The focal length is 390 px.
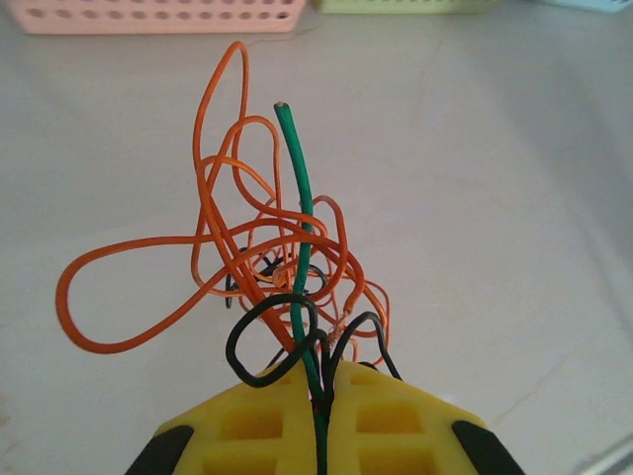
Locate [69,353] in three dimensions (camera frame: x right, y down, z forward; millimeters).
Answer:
(-146, 69, 228)

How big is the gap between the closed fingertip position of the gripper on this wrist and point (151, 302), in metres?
0.19

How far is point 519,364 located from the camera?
12.75 inches

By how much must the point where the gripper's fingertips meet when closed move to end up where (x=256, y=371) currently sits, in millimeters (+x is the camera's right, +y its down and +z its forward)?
(-42, 55, 165)

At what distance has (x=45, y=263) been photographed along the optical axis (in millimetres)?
234

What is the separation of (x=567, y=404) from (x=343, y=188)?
267mm

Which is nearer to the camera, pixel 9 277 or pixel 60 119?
pixel 9 277

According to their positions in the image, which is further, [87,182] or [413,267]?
[413,267]

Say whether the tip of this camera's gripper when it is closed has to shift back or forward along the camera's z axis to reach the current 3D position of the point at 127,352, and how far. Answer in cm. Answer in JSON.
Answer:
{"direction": "forward", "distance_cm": 14.3}

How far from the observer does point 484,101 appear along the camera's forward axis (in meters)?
0.37

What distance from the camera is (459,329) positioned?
0.31 m

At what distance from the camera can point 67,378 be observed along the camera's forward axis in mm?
225

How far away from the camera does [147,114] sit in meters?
0.27

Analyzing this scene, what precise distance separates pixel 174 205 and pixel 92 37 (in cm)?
13.3

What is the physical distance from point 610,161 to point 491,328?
248 mm

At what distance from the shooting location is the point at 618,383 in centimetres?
35.3

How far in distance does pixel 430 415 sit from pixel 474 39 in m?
0.42

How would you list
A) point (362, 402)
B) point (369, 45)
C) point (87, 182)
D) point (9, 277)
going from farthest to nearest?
point (369, 45) → point (87, 182) → point (9, 277) → point (362, 402)

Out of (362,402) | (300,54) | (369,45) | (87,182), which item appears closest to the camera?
(362,402)

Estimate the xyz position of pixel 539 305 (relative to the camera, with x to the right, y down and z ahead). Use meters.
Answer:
(0.198, 0.061, 0.343)

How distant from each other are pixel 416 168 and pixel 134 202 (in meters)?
0.22

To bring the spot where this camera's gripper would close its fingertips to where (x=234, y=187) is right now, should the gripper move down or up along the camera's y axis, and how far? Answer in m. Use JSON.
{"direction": "up", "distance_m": 0.070}

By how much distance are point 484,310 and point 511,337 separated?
35 mm

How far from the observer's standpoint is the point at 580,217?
1.252 feet

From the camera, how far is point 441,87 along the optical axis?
0.36 m

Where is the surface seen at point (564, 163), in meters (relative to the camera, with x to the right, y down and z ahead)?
(0.251, -0.074, 0.391)

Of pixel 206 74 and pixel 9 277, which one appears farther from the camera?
pixel 206 74
